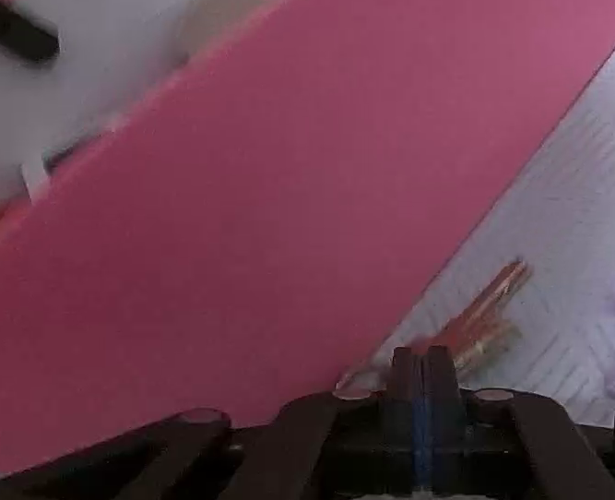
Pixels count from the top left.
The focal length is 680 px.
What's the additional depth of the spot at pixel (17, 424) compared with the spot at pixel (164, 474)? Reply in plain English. 52 mm.
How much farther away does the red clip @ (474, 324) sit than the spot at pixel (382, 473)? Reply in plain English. Around 104 mm, I think.
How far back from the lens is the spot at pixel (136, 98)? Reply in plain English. The depth is 351 mm.
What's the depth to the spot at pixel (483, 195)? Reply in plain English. Estimated at 223 mm.
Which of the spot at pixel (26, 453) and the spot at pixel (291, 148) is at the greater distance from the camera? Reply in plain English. The spot at pixel (291, 148), it's more distant.
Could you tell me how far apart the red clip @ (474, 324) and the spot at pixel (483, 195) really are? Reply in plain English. Around 50 mm.
